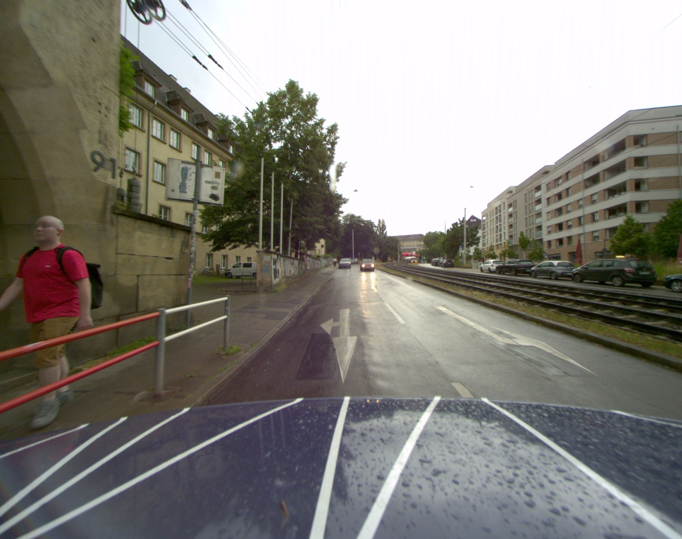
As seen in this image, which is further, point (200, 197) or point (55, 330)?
point (200, 197)

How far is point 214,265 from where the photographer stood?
103ft

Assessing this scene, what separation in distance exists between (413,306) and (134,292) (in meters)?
7.37

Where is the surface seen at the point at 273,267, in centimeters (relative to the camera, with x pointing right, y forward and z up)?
(-314, 1269, 11)

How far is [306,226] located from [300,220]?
3.04 ft

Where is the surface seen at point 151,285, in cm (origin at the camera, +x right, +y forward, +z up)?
(-335, 484, -28)

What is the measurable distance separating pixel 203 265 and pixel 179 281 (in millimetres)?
26618

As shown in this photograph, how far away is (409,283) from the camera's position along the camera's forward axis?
16.9m

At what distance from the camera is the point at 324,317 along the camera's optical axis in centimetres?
794

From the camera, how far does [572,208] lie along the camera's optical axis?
45.6 meters

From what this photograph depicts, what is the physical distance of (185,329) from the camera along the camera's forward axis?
5.57 metres

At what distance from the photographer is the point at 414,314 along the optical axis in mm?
7818

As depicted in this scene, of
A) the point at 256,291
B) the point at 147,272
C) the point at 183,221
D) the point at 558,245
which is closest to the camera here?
the point at 147,272

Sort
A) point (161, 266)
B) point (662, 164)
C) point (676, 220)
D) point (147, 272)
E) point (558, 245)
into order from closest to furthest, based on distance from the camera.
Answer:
point (147, 272)
point (161, 266)
point (676, 220)
point (662, 164)
point (558, 245)

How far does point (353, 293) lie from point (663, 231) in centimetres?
4150

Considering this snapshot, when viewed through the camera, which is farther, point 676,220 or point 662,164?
point 662,164

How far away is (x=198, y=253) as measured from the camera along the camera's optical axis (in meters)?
28.8

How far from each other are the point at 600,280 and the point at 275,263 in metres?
19.3

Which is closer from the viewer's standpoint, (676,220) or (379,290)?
(379,290)

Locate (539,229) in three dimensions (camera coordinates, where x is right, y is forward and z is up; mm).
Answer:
(43684, 57358, 8828)

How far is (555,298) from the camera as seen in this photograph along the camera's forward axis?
34.6 feet

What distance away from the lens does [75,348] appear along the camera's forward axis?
247 cm

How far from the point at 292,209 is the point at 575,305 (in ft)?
57.2
